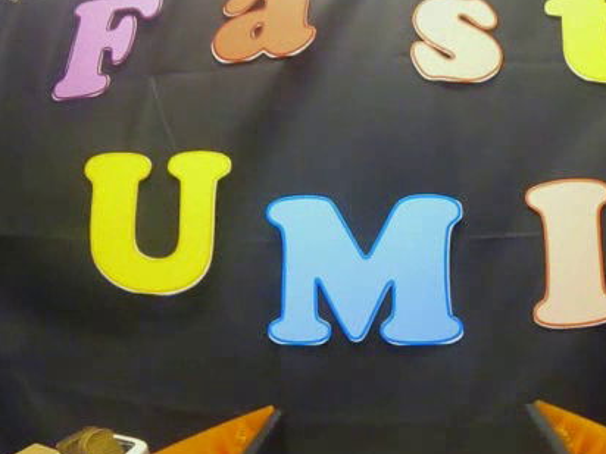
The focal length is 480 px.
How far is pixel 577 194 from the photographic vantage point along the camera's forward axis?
745 millimetres

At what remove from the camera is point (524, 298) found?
0.736 metres

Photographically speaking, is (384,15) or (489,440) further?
(384,15)

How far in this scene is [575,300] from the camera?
715mm

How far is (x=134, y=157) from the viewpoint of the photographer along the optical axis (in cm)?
88.3

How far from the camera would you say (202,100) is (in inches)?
34.87

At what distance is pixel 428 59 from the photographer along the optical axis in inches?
33.21

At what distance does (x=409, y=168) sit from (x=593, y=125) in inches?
15.14

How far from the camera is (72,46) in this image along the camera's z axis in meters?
0.950

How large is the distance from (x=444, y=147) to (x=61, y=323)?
0.842 meters

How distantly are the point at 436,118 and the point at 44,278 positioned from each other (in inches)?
33.64

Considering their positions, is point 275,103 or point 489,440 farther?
point 275,103

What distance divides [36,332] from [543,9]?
52.84 inches

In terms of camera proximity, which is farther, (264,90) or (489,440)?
(264,90)

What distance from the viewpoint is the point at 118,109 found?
2.986 ft

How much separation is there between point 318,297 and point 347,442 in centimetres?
29.8

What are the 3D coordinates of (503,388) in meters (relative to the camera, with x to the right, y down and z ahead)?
(0.330, 0.321, 0.715)

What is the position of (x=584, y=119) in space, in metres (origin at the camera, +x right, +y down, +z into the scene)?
(0.537, -0.239, 0.777)

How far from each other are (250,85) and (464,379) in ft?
2.373

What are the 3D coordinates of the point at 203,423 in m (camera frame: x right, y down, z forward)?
(-0.199, 0.406, 0.794)

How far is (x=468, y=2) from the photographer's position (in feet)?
2.835
